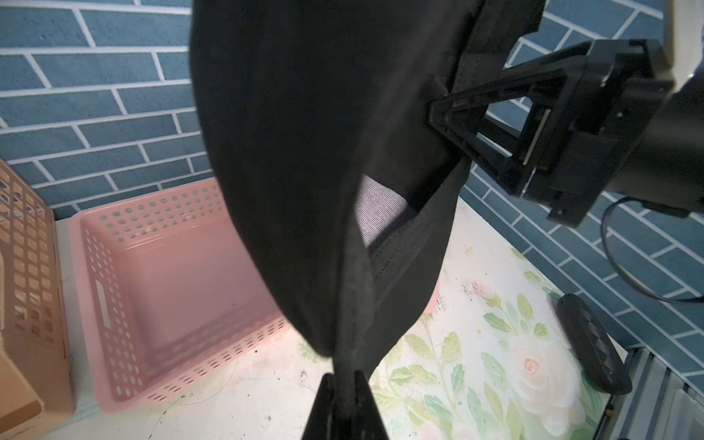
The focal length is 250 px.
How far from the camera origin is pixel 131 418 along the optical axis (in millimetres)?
281

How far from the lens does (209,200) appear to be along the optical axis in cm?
42.5

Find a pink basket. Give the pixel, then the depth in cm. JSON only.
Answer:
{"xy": [171, 285], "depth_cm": 37.3}

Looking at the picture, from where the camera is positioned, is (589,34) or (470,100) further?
(589,34)

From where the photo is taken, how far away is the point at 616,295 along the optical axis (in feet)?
1.625

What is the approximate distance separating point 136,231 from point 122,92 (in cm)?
18.8

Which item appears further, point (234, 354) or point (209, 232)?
point (209, 232)

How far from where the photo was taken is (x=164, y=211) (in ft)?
1.278

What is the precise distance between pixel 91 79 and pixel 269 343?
1.339 ft

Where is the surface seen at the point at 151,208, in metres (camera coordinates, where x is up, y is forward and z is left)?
(0.040, 0.376, 0.293)

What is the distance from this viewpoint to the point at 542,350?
1.443 feet

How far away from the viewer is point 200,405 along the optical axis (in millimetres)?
300

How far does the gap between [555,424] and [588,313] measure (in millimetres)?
212

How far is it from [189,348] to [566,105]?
431 mm

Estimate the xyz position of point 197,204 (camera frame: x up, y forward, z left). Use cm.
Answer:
(5.1, 41.5, 24.6)

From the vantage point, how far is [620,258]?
47.0 cm

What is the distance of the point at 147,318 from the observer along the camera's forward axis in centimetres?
34.1
